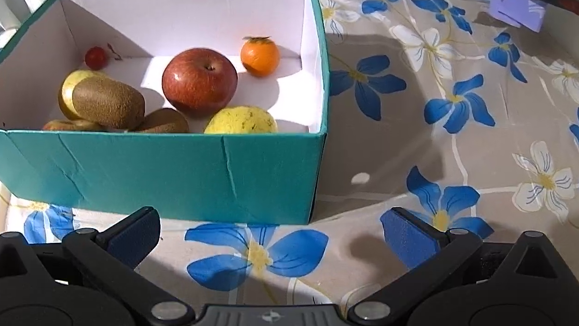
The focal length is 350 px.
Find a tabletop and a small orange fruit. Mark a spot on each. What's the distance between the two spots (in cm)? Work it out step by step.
Tabletop: pixel (428, 104), depth ≈ 34.4 cm
Small orange fruit: pixel (260, 55), depth ≈ 34.6 cm
Difference in the image plane ≈ 18.6 cm
Depth difference = 34.6 − 34.4 = 0.2 cm
Straight-line distance = √(difference in the image plane² + depth difference²) = √(18.6² + 0.2²) = 18.6 cm
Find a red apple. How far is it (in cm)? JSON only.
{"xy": [199, 81], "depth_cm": 29.2}
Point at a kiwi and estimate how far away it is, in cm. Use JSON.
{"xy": [107, 102], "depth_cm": 24.9}
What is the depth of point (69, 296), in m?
0.054
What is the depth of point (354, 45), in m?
0.410
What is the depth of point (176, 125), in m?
0.283
